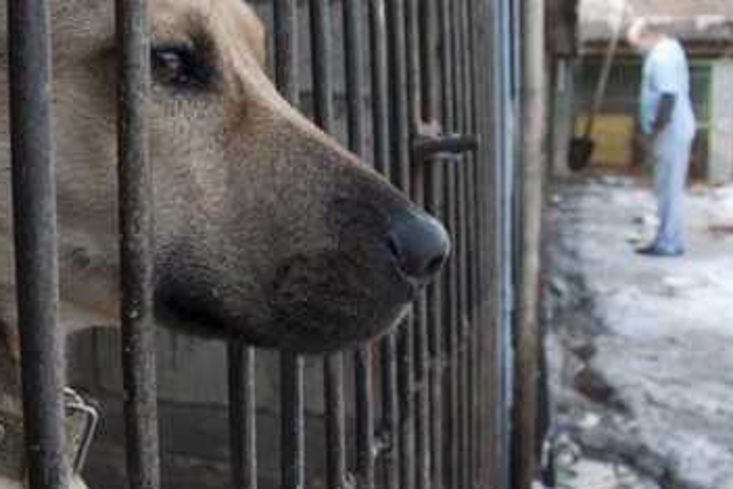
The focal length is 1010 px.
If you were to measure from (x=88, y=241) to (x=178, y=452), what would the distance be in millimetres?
2430

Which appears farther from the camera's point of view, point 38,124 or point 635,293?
point 635,293

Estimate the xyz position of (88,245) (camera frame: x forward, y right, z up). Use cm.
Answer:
(149, -42, 0)

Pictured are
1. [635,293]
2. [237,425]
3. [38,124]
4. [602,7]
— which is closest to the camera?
[38,124]

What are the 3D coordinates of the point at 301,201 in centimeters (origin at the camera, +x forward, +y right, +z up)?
(148, -10, 6)

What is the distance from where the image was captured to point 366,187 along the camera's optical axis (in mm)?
1500

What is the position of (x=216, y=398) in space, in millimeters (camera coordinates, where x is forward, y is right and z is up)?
(3677, -549, -558)

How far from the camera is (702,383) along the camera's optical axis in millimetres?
7327

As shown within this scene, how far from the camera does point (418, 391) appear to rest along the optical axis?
2.37 metres

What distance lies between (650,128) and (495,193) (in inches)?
338

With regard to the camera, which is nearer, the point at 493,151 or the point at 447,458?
the point at 447,458

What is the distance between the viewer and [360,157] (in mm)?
1657

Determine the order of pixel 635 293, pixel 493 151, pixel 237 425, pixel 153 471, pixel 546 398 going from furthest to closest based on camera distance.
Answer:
pixel 635 293
pixel 546 398
pixel 493 151
pixel 237 425
pixel 153 471

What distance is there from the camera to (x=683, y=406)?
266 inches

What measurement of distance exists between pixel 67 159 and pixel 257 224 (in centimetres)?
30

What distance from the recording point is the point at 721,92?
22956 millimetres

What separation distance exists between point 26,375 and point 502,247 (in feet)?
12.4

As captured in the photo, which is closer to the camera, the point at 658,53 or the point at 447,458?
the point at 447,458

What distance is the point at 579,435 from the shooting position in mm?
6283

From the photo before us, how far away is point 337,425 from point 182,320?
34 centimetres

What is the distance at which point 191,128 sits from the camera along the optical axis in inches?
59.4

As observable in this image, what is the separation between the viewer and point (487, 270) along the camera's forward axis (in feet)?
12.0

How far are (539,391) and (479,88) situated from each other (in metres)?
2.86
